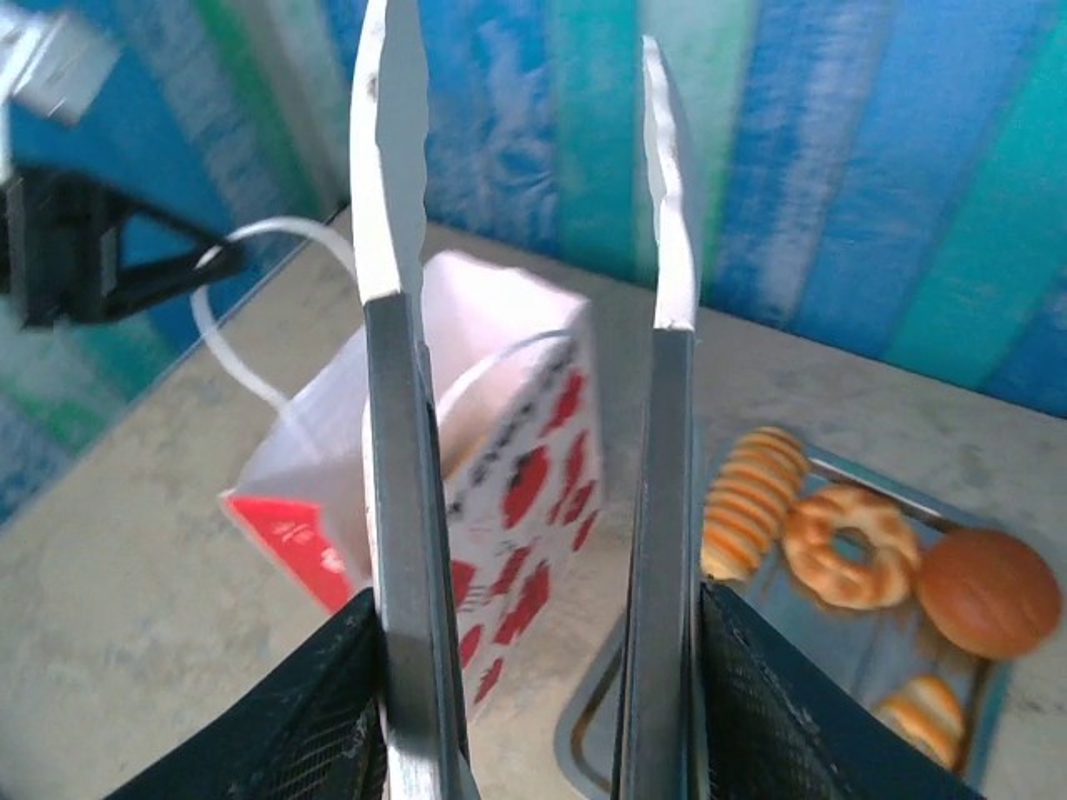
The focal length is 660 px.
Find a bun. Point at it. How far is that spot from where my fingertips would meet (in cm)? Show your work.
Where the fingertips would meet: at (543, 618), depth ≈ 9.6 cm
Bun: at (987, 590), depth ≈ 46.2 cm
Forward = object depth - fingertip depth = 46.2 - 9.6 = 36.6 cm
Right of the fingertips ≈ 32.3 cm
Down from the fingertips ≈ 10.6 cm
Distance = √(forward² + right² + down²) = √(36.6² + 32.3² + 10.6²) = 50.0 cm
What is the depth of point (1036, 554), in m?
0.480
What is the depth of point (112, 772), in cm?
50.6
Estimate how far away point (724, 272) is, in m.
0.704
